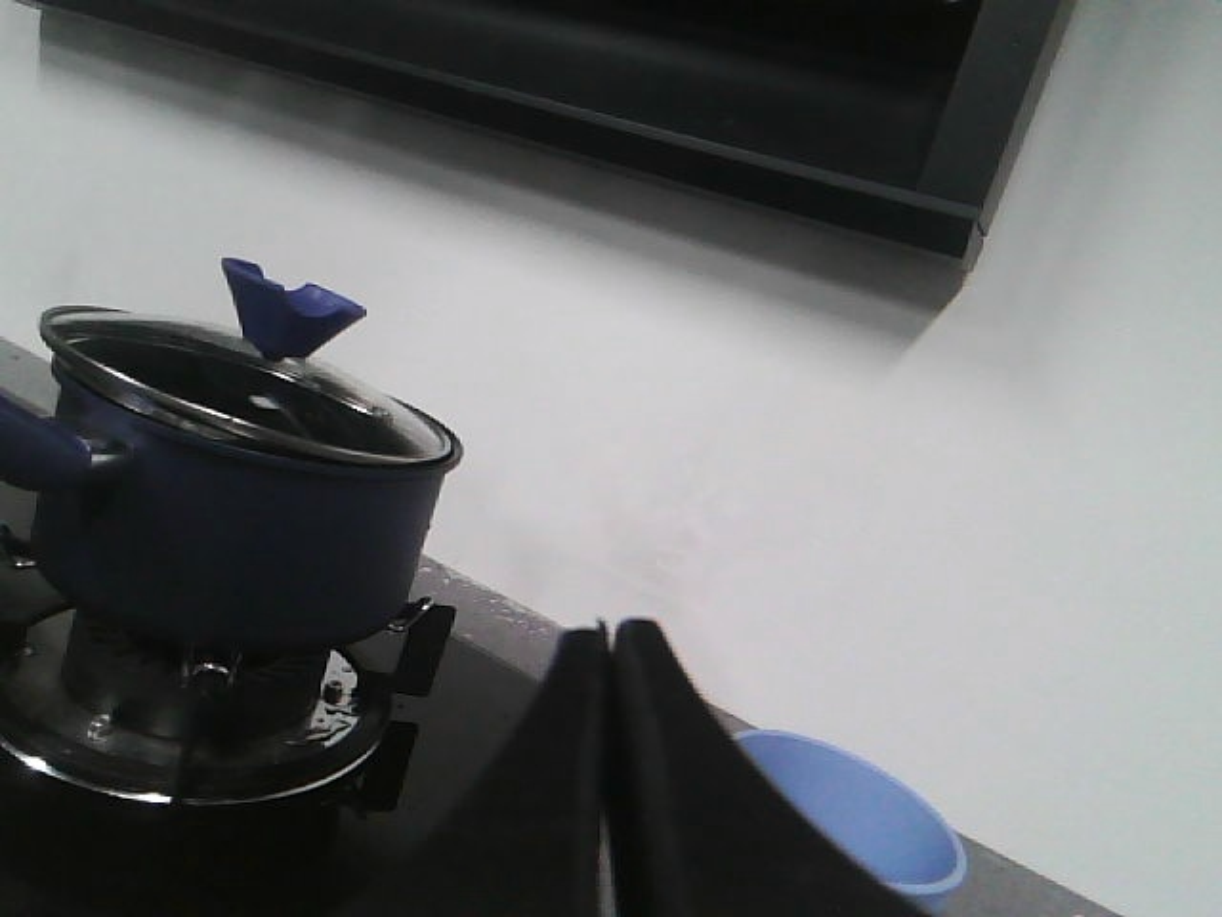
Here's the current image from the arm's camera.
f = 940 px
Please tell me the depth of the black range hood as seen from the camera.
49.4 cm
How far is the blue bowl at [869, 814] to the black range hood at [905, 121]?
34.5 cm
